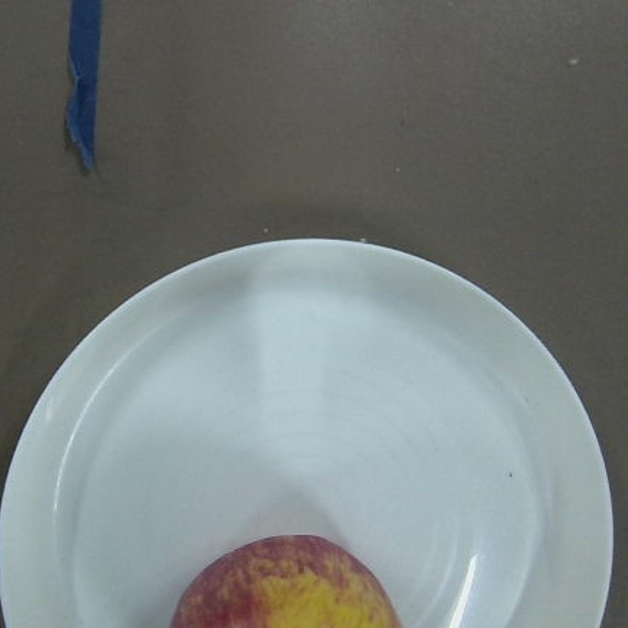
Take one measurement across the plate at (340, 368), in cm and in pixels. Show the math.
True size ≈ 16.9 cm
Edges: (22, 433), (595, 433)
Apparent size = 595 - 22 = 573 px
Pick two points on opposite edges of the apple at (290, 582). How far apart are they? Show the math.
True size ≈ 5.3 cm
Edges: (192, 582), (378, 582)
Apparent size = 378 - 192 = 186 px
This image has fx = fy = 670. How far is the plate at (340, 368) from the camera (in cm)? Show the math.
Depth = focal length × true size / apparent size = 670 × 16.9 / 573 = 19.8 cm
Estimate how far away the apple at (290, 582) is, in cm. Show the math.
Depth = focal length × true size / apparent size = 670 × 5.3 / 186 = 19.1 cm
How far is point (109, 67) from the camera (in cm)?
20.3
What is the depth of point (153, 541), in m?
0.20
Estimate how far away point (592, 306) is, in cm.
21.3
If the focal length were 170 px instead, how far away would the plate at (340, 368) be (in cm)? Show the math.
Depth = focal length × true size / apparent size = 170 × 16.9 / 573 = 5.0 cm
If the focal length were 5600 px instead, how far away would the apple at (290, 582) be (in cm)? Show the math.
Depth = focal length × true size / apparent size = 5600 × 5.3 / 186 = 159.6 cm
